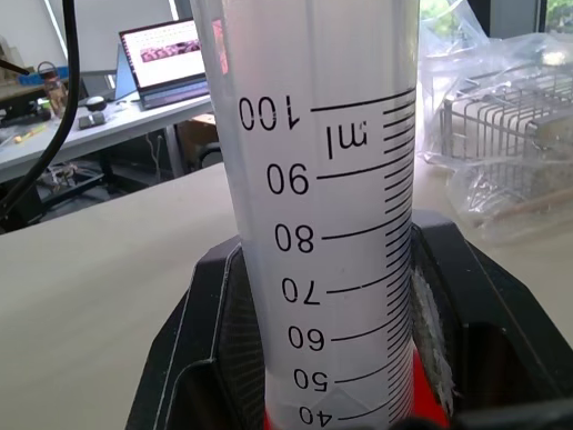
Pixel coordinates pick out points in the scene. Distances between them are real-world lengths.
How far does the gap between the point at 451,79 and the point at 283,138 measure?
41.9cm

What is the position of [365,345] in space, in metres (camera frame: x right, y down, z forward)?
(0.014, 0.024, 0.080)

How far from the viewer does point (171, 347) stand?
0.063m

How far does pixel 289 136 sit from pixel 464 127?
364mm

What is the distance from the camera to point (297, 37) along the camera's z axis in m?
0.061

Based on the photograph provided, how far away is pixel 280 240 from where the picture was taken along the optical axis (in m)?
0.071

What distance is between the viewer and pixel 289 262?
0.073 meters

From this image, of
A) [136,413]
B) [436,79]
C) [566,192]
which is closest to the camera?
[136,413]

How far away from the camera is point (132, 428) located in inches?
2.35

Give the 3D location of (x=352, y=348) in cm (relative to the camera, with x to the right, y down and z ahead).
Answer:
(1.2, 2.4, 7.9)

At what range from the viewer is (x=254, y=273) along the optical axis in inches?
3.06

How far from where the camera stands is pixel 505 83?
0.393 meters

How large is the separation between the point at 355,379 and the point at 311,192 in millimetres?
39

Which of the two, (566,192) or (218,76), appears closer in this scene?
(218,76)

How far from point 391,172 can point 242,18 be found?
32 mm

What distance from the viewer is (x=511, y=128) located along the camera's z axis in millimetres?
346

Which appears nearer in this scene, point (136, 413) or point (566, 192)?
point (136, 413)

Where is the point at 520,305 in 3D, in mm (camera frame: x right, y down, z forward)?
(34, 13, 64)

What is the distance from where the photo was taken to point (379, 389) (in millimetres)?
85

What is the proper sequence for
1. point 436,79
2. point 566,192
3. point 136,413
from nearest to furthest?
point 136,413, point 566,192, point 436,79

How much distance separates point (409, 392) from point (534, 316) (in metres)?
0.039

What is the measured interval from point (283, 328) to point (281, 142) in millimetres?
34

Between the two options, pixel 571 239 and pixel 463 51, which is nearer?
pixel 571 239
